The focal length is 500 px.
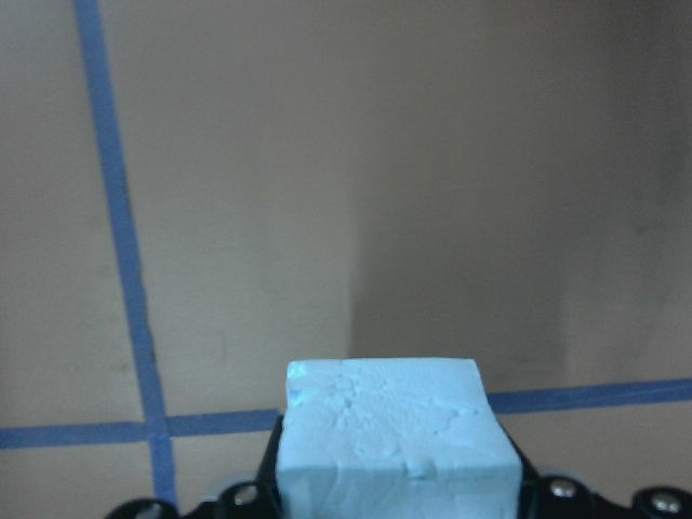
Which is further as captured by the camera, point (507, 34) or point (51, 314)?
point (51, 314)

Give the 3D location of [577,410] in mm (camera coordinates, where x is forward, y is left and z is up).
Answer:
(209, -96, -63)

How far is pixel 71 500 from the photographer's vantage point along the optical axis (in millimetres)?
227

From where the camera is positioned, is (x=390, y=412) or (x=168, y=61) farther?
(x=168, y=61)

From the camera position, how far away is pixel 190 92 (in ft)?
0.651

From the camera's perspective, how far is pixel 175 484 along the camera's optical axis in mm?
223

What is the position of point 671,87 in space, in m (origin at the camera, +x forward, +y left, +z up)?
(0.189, -0.122, 0.065)

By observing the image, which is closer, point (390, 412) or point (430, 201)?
point (390, 412)

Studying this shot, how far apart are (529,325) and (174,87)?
0.562ft

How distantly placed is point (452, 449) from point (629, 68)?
6.23 inches

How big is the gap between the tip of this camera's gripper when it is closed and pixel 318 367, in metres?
0.033

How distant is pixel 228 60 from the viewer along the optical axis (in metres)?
0.196

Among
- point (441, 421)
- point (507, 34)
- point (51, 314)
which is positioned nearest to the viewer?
point (441, 421)

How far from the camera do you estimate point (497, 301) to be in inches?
8.04

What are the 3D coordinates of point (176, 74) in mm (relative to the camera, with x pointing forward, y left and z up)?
(198, 67, 73)

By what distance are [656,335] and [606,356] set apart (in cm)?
2.2

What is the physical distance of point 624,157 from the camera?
194 mm

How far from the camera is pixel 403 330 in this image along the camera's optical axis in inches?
8.19

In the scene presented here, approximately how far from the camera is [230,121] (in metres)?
0.199

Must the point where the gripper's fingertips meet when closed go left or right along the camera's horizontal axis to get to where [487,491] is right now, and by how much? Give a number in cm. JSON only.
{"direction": "right", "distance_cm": 1.9}

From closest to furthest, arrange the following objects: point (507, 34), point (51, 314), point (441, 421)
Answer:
point (441, 421), point (507, 34), point (51, 314)

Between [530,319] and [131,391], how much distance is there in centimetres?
17.2

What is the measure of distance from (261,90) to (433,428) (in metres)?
0.141

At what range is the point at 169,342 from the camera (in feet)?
0.701

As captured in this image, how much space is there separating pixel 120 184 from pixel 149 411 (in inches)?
3.85

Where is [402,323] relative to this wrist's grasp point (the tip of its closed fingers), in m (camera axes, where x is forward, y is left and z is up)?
(0.047, -0.011, 0.031)

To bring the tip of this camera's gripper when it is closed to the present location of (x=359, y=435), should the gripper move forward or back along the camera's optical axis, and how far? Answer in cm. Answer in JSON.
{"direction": "back", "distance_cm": 3.5}
